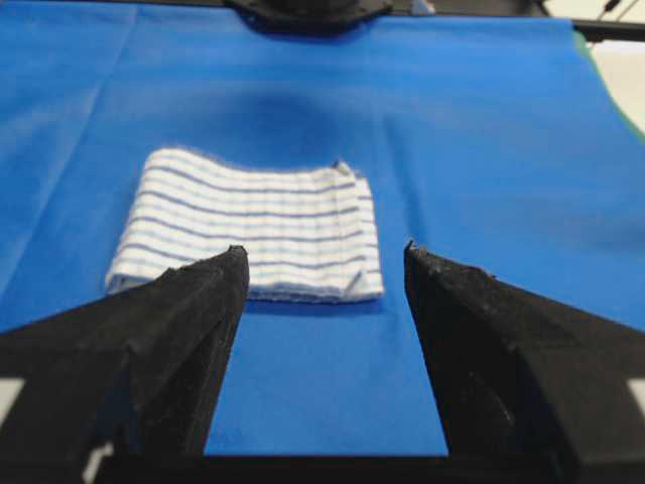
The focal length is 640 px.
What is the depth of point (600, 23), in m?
0.76
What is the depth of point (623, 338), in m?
0.09
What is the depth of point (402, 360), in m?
0.40
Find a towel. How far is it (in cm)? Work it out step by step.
Position in the image: (251, 224)
Endpoints: (127, 219), (376, 230)
Size in pixels = √((376 - 127)² + (230 - 219)²) = 249 px
True size ≈ 18.2 cm
Distance from the camera = focal length · true size / size in pixels = 640 · 18.2 / 249 = 46.8 cm
